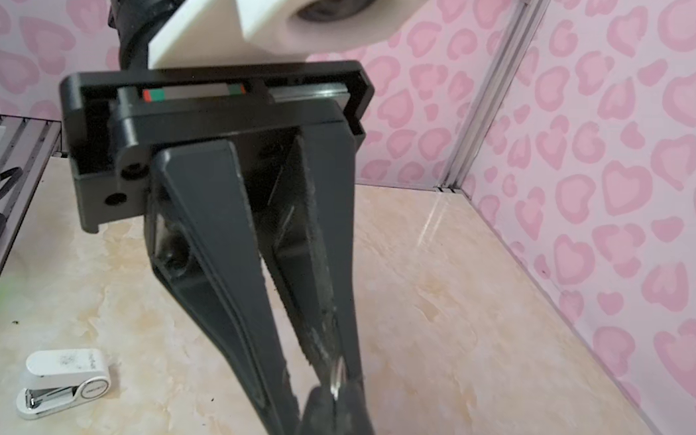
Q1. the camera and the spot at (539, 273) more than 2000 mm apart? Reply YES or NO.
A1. NO

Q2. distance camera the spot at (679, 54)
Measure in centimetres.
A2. 57.4

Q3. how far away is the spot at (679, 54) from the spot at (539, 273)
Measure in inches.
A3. 14.1

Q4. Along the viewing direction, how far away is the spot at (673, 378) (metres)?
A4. 0.586

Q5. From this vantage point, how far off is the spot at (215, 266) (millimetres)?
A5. 118

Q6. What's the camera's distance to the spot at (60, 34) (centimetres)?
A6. 59.1

